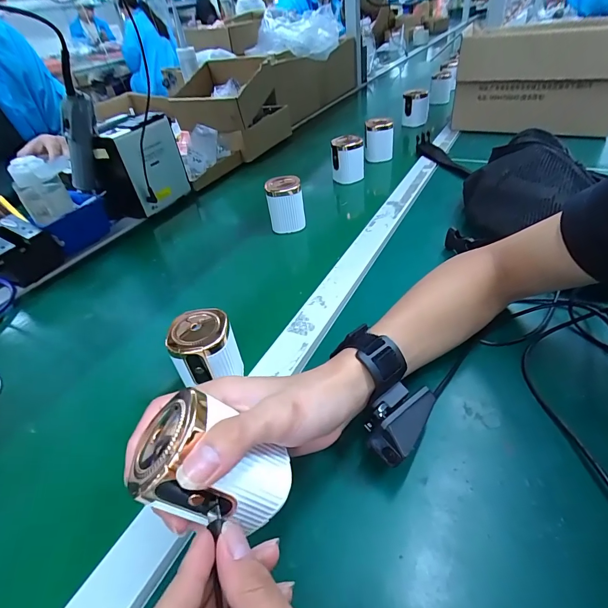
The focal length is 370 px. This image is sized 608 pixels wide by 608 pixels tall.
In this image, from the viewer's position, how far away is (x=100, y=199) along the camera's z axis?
0.594 meters

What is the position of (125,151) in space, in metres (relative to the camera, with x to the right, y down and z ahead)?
(-0.293, -0.250, 0.599)

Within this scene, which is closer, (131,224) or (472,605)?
(472,605)

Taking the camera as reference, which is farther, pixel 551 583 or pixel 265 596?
pixel 551 583

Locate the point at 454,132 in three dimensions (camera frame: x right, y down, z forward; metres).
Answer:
(0.342, -0.389, 0.833)

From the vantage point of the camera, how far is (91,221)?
600 millimetres

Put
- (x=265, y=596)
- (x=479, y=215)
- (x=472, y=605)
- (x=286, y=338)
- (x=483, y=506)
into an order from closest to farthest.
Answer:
(x=265, y=596), (x=472, y=605), (x=483, y=506), (x=286, y=338), (x=479, y=215)

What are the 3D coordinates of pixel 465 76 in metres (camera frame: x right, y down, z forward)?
(0.332, -0.468, 0.754)

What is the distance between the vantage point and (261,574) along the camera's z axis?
158 mm

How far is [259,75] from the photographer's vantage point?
2.623 ft

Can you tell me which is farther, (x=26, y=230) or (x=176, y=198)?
(x=176, y=198)

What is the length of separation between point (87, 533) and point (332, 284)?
0.555 meters

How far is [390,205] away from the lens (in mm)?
595

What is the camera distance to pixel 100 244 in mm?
620

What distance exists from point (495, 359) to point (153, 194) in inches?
23.26

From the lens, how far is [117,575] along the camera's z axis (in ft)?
0.810

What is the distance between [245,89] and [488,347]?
701mm

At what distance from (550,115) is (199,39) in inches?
40.27

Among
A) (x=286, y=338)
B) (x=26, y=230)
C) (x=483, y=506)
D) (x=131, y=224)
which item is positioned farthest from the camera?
(x=131, y=224)

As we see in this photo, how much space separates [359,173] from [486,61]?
0.383m

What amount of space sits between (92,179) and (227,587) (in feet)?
2.236

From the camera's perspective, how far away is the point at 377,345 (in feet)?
0.886

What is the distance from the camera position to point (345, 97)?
1.226m
